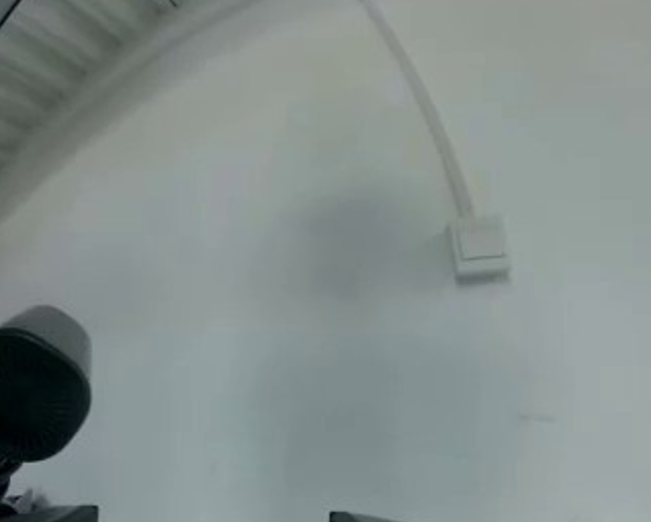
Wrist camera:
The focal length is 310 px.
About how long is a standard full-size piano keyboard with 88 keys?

A standard 88-key piano keyboard is about 1.2 metres long.

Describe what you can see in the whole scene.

A pale, mostly bare wall fills the view, with a square white switch on the right and a thin white strip running up from it. At the lower left is a rounded grey object with a dark, ridged end. A ribbed, light-coloured surface shows in the upper left corner.

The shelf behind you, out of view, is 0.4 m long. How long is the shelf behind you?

The shelf behind me is 0.4 m long.

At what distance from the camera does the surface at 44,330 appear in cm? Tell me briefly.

Looks like 10.3 cm.

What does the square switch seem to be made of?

White plastic

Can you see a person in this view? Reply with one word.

No

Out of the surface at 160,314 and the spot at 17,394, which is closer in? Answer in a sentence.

It looks like the spot at 17,394 is nearer.

